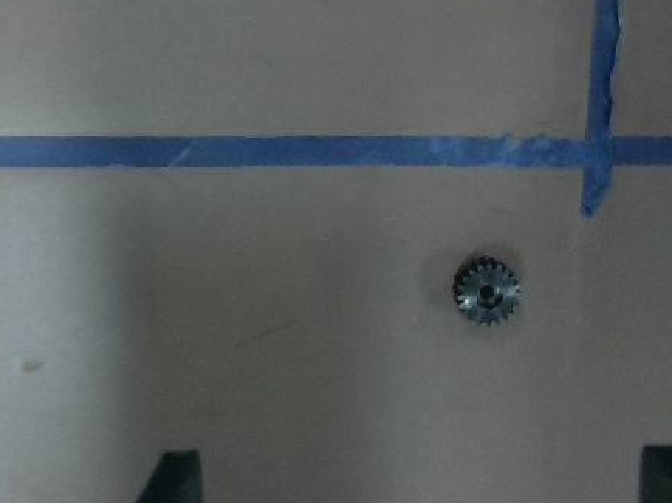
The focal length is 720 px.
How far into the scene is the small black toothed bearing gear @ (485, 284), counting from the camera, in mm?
246 mm
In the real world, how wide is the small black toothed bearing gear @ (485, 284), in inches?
0.9 in
